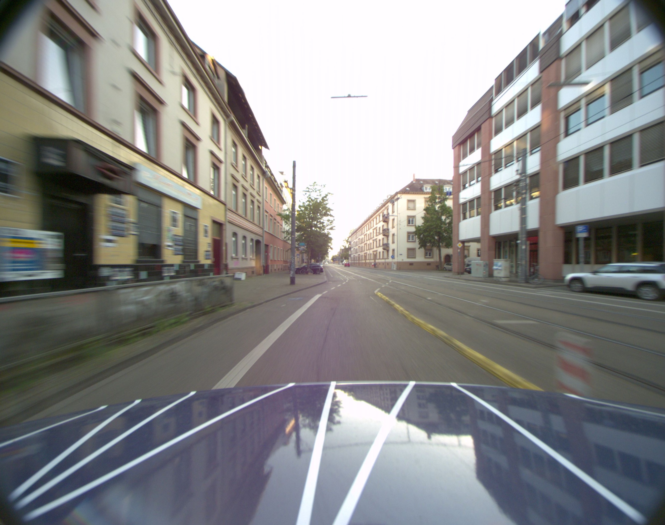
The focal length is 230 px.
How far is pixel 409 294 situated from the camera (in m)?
11.3

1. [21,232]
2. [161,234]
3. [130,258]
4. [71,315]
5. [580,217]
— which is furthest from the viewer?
[580,217]

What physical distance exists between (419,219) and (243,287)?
40.2m

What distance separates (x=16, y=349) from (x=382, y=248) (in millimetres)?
57818

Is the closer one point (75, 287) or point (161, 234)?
point (75, 287)

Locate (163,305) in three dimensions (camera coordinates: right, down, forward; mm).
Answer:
(-3665, 865, 5034)

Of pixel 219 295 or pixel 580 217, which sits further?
pixel 580 217

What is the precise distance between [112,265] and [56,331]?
518 cm

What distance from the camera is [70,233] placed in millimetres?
6123

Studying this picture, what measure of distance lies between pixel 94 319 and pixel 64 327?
1.30 feet

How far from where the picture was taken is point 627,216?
11703 millimetres

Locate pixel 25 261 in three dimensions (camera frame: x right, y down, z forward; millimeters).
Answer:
(-6170, -70, 4670)

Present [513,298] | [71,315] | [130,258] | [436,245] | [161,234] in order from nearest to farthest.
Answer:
[71,315]
[130,258]
[161,234]
[513,298]
[436,245]

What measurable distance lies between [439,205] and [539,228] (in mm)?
25144

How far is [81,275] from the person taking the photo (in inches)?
252

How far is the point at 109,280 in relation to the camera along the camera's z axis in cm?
693

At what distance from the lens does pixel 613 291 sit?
10.4 meters

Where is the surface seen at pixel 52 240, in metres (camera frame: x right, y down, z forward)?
(-6.14, -0.53, 5.09)

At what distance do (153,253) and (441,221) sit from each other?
38889 millimetres

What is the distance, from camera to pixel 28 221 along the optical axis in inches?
201

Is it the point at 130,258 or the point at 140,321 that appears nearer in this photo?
the point at 140,321

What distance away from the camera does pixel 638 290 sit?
9530 mm

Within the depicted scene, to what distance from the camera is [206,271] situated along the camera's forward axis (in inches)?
503
